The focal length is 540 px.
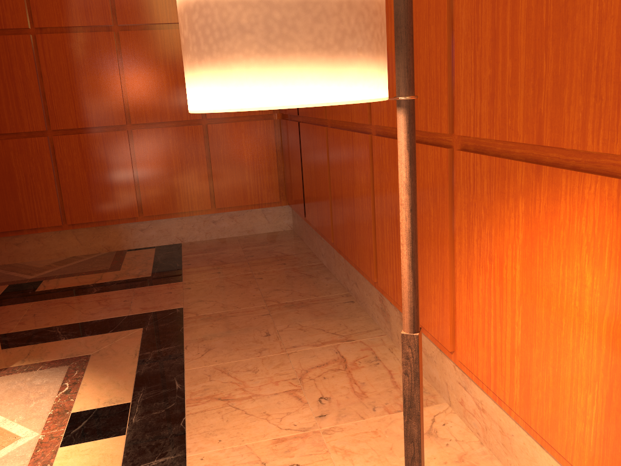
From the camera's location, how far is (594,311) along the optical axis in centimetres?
123

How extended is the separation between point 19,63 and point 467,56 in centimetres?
389

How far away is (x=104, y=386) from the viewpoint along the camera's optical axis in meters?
2.48

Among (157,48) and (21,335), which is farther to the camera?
(157,48)

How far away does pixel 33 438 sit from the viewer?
6.94 ft

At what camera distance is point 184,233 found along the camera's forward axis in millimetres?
4876

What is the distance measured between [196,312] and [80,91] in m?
2.29

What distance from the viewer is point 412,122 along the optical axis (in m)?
0.87

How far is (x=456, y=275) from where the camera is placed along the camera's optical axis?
1.87 metres

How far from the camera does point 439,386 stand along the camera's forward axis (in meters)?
2.23

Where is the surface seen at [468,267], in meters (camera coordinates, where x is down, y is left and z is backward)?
(0.19, -0.52, -1.78)

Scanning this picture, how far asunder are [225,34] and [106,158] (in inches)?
166

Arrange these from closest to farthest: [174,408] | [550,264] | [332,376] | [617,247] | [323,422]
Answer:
1. [617,247]
2. [550,264]
3. [323,422]
4. [174,408]
5. [332,376]

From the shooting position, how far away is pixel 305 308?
10.6 ft

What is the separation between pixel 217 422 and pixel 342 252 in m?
1.41

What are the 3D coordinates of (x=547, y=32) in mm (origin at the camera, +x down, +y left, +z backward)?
(-425, -563, -1277)

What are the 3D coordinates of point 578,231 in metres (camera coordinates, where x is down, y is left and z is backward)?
(0.05, -0.62, -1.25)

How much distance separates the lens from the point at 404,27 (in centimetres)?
84

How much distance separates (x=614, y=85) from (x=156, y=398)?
82.4 inches

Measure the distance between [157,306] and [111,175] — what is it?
1.65 m

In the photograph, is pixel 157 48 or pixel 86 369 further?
pixel 157 48

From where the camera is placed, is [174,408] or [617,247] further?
[174,408]

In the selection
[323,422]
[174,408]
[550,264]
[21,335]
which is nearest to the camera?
[550,264]
